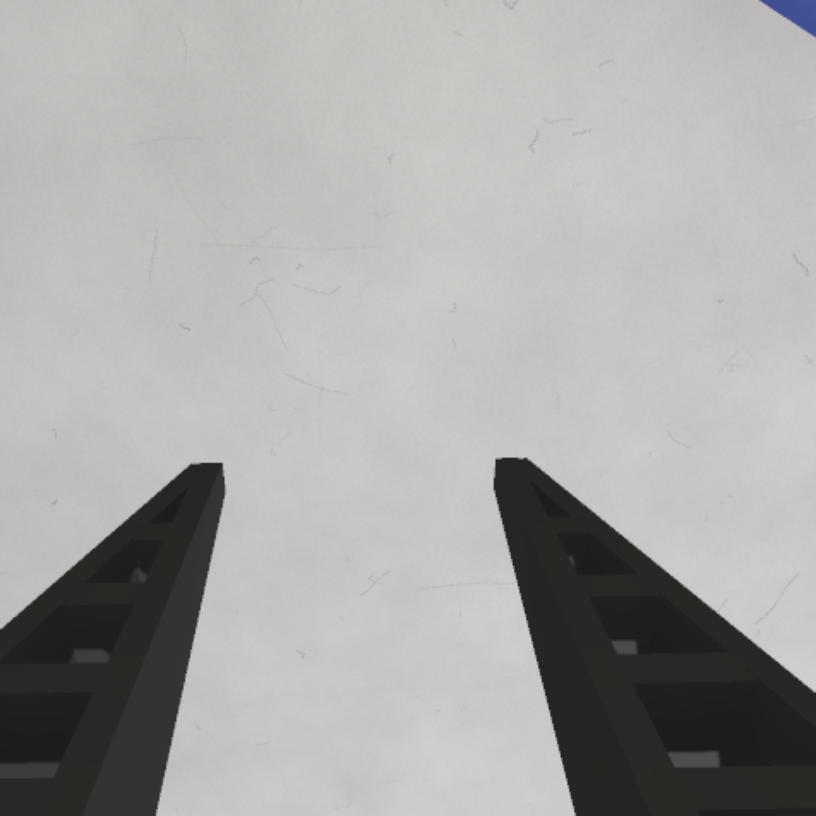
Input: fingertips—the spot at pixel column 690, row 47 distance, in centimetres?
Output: Approx. 15.0 cm.
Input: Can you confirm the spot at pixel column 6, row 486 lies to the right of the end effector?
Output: Nope.
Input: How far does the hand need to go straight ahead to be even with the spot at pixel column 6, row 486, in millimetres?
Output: Approx. 113 mm.
